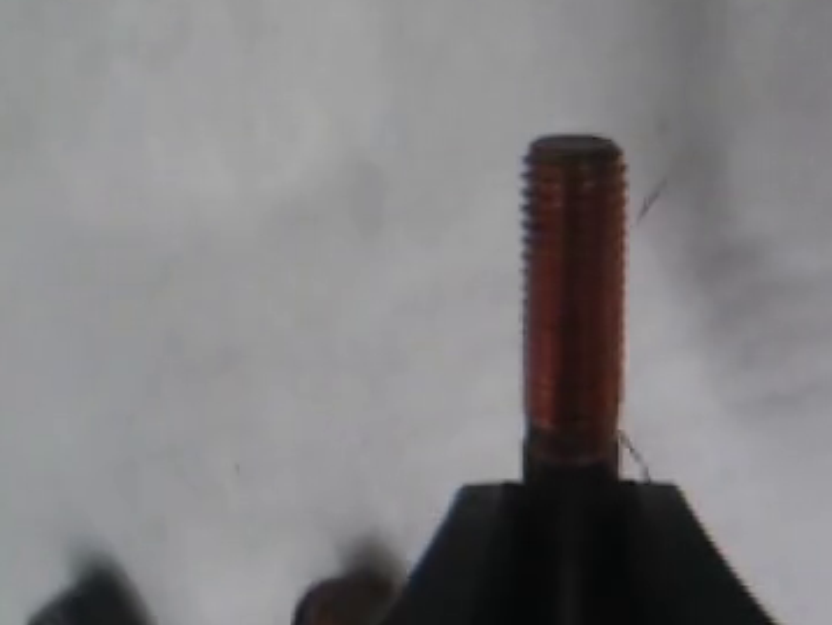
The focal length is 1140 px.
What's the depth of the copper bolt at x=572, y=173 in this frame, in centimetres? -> Approx. 10.0 cm
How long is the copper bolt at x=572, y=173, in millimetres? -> Approx. 30 mm
